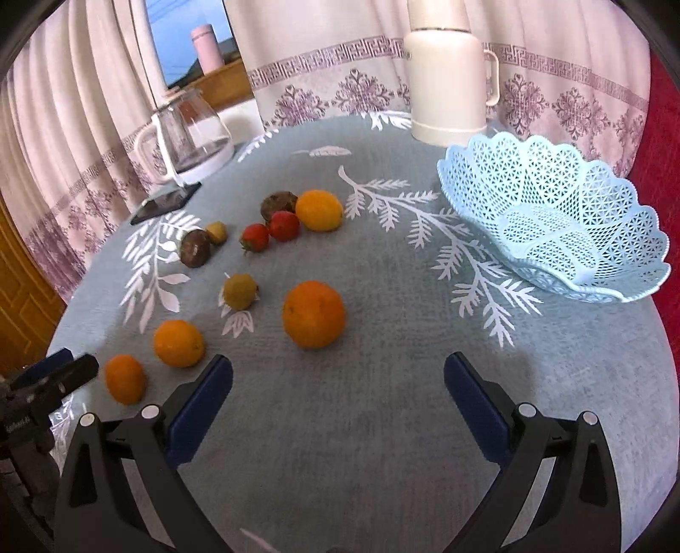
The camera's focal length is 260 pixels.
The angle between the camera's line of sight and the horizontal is 46 deg.
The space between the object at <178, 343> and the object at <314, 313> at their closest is 7 centimeters.
